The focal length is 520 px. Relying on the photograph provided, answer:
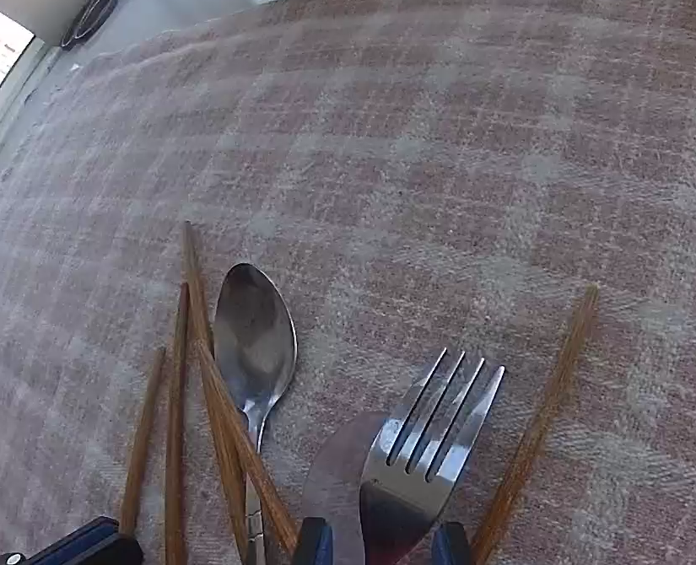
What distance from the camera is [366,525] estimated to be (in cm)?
12.8

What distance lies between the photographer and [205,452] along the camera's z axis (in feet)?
0.574

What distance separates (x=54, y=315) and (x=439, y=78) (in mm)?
235

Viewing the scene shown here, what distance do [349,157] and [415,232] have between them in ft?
0.155

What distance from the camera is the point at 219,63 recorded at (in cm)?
27.7

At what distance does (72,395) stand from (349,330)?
158mm

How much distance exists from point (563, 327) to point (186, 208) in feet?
0.568

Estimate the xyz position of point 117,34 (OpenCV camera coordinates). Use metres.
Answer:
(-0.216, -0.249, 0.423)

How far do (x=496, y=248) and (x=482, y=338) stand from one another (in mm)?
29

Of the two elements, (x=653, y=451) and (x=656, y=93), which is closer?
(x=653, y=451)

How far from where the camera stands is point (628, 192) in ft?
0.455

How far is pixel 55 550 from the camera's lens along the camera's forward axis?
0.158 metres

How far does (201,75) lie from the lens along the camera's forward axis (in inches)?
11.10

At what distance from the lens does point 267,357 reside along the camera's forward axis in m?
0.171

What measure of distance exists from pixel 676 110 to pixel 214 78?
0.229 metres

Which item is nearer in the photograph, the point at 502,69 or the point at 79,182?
the point at 502,69

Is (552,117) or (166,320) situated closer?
(552,117)

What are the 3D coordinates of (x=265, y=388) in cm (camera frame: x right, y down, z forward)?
(-2.8, 3.4, 16.8)

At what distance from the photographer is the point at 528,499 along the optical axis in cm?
11.9

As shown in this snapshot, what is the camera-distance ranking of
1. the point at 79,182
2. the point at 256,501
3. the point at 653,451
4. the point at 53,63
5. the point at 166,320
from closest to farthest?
the point at 653,451 < the point at 256,501 < the point at 166,320 < the point at 79,182 < the point at 53,63

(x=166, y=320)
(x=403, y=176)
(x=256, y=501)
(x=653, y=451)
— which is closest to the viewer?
(x=653, y=451)

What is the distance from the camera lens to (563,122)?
158 mm

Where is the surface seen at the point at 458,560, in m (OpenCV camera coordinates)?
(0.022, 0.054, 0.091)
